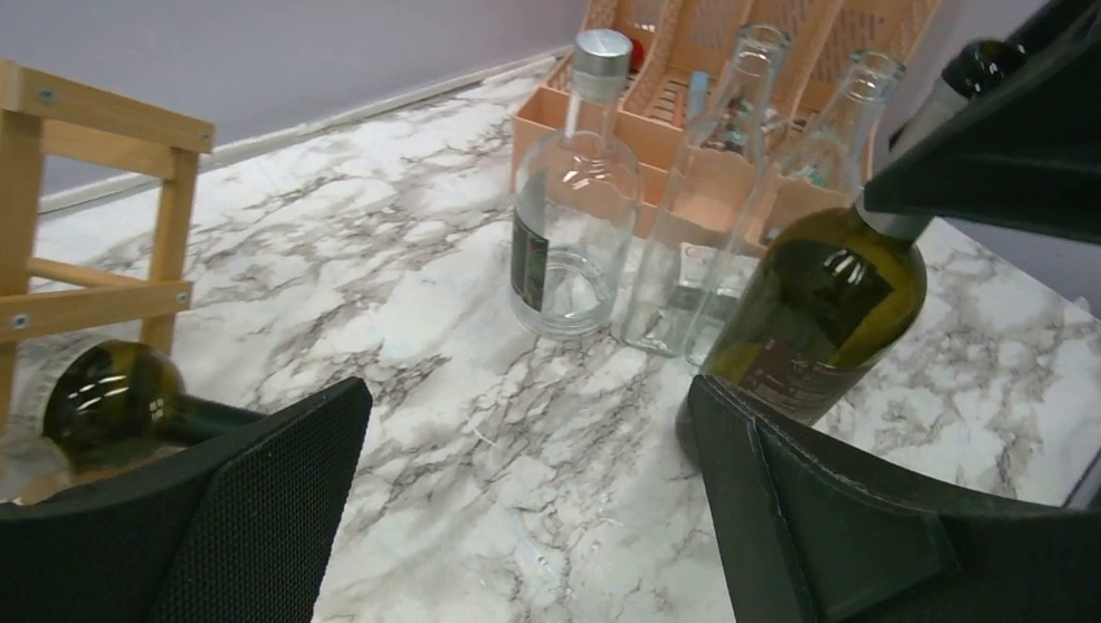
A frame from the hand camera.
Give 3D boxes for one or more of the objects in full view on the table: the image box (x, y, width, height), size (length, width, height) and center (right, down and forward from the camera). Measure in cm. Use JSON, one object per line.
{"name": "clear glass bottle", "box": [510, 30, 131, 309], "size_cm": [8.2, 5.3, 23.4], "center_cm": [1.6, -6.4, 39.8]}

